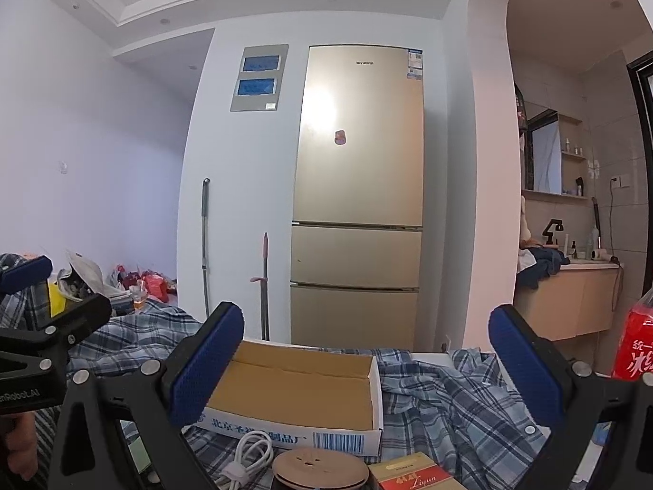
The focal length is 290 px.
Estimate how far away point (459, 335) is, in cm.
129.0
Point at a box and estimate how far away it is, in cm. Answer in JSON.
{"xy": [321, 399], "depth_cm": 33.3}
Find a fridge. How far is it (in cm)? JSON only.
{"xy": [358, 189], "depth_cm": 116.2}
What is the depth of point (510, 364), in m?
0.084
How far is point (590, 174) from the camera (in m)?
1.661
